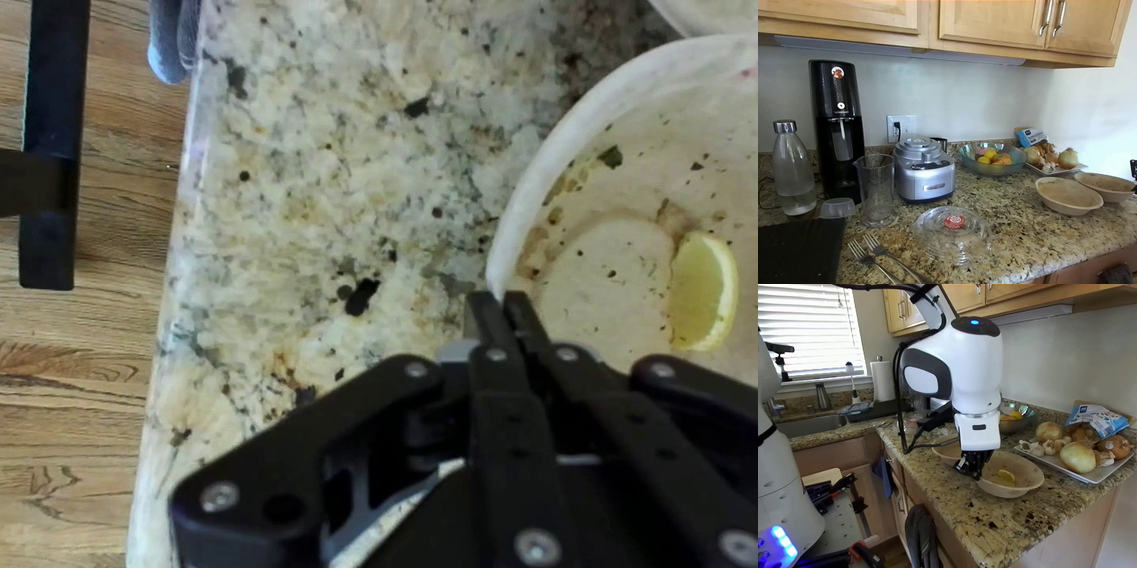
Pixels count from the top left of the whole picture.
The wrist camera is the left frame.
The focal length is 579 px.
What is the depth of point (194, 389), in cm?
22.2
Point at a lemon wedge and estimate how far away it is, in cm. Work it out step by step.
Position in the image: (702, 293)
Edge pixels: (700, 351), (706, 233)
Apparent size = √((706 - 700)² + (351 - 233)²) = 118 px
Actual size ≈ 4.9 cm
Depth = focal length · actual size / apparent size = 579 · 4.9 / 118 = 24.0 cm
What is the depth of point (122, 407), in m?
1.129
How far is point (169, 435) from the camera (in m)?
0.222
